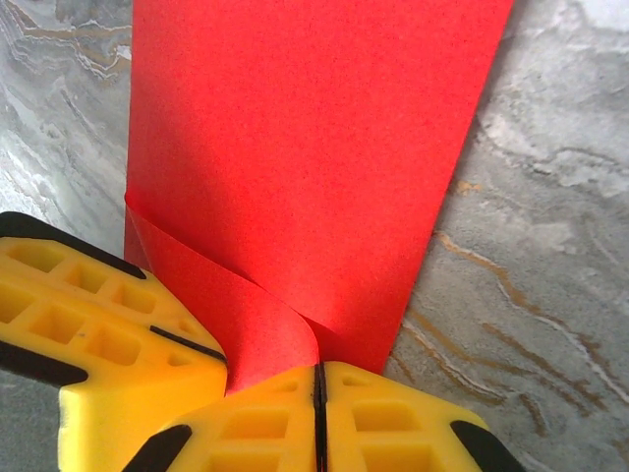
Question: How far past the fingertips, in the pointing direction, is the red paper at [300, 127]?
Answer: 1.5 centimetres

